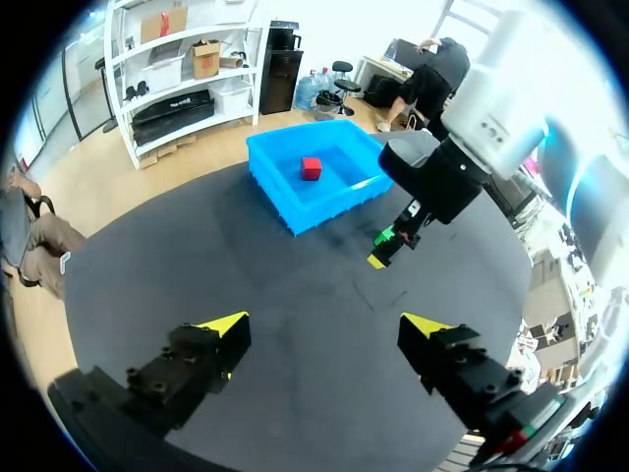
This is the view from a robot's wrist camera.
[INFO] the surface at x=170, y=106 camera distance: 100.8 cm
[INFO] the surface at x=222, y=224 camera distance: 27.8 cm
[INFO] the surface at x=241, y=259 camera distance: 26.0 cm
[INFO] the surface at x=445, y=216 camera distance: 18.7 cm
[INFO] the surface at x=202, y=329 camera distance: 7.3 cm
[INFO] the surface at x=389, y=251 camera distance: 23.4 cm
